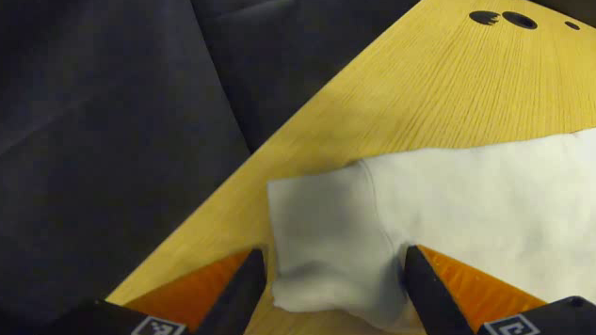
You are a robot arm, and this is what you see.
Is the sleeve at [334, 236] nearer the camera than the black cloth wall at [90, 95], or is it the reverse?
sleeve
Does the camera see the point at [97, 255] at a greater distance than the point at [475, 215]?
yes
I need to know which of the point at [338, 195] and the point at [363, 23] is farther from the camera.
point at [363, 23]
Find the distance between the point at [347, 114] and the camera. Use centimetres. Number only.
22
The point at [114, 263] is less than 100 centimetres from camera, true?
yes
